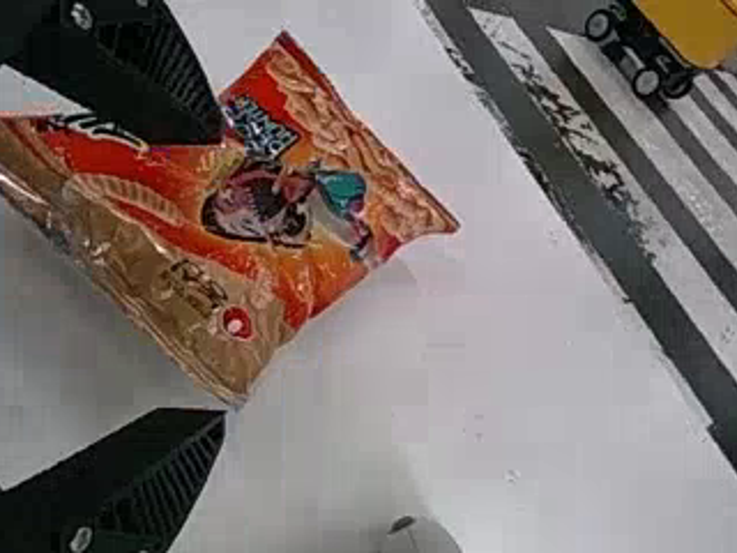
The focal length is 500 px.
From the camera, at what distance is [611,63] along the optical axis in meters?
3.23

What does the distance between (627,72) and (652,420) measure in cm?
363.1

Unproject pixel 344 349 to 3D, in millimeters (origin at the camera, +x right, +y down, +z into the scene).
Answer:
(-13, 42, 292)

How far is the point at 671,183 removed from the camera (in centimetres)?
259.6

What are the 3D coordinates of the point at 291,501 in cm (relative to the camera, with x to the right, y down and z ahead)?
(-3.5, 10.5, 23.6)

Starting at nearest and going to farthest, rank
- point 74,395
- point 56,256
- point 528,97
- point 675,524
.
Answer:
point 74,395 < point 56,256 < point 675,524 < point 528,97

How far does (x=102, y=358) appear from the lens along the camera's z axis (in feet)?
0.78

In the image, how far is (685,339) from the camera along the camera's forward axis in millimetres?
1839

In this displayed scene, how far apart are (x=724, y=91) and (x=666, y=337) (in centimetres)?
384.7

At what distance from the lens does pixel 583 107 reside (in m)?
2.60

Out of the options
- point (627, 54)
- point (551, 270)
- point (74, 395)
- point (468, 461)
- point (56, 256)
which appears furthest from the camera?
point (627, 54)

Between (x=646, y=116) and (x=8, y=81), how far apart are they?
3436 millimetres

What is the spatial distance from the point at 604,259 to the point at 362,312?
6.025 ft

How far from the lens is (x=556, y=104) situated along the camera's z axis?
8.082 ft

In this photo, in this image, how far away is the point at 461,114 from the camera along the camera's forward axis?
49.4 centimetres

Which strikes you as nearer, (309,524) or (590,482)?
(309,524)

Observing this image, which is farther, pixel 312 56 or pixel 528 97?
pixel 528 97

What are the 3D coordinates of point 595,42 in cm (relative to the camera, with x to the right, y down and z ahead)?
(156.8, -161.8, 331.4)

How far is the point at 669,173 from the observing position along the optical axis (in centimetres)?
265.0

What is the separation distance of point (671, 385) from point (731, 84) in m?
5.71

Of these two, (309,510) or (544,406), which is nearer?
(309,510)

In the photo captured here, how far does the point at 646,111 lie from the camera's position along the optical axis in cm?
303.8

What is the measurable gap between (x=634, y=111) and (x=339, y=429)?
3.33 meters
